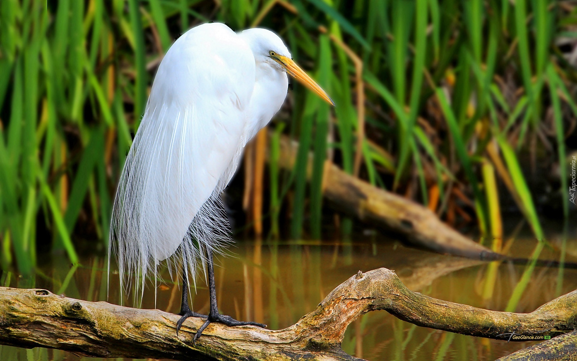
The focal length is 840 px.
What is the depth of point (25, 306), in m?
1.580
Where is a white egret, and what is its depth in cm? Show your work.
Position in the image: (196, 152)
Opposite edges: (143, 290), (247, 29)
Span in pixels = √((247 − 143)² + (290 − 29)²) = 281 px
Actual span ≈ 63.0 cm
Depth = focal length × actual span / span in pixels = 840 × 63.0 / 281 = 188.3 cm
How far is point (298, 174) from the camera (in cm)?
272.9
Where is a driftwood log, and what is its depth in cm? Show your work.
Position in the image: (388, 209)
Opposite edges: (280, 155), (504, 257)
Span in pixels = √((504 − 280)² + (257 − 155)²) = 246 px
Actual span ≈ 77.0 cm
Depth = focal length × actual span / span in pixels = 840 × 77.0 / 246 = 262.9 cm
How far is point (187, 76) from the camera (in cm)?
187.1
